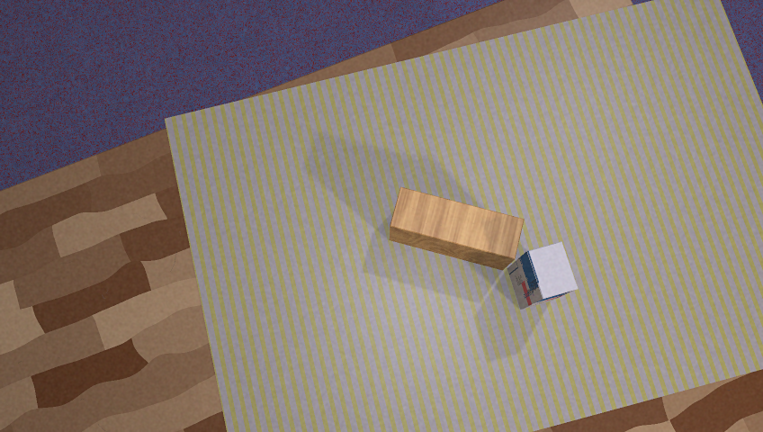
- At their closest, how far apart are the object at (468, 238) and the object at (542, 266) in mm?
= 4
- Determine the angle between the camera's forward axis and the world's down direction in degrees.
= 13
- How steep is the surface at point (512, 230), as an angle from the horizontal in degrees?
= 0
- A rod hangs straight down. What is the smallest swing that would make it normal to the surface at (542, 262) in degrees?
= 0
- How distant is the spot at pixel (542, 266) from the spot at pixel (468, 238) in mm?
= 78
